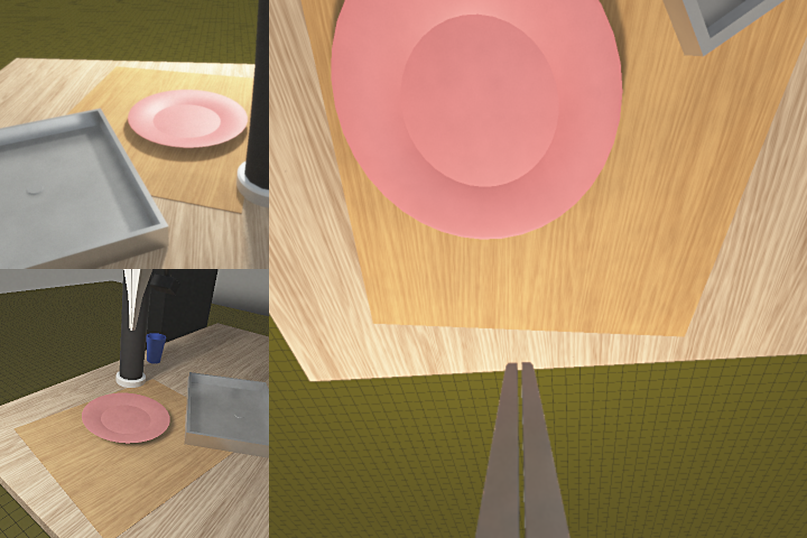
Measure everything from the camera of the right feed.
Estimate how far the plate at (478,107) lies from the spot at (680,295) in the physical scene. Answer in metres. 0.273 metres
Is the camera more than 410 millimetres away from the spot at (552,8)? no
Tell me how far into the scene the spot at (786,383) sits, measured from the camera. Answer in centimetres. 155.3 centimetres
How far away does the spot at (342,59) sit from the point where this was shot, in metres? 0.242 metres
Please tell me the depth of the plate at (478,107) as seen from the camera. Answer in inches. 10.7 inches
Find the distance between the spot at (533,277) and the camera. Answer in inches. 14.3 inches
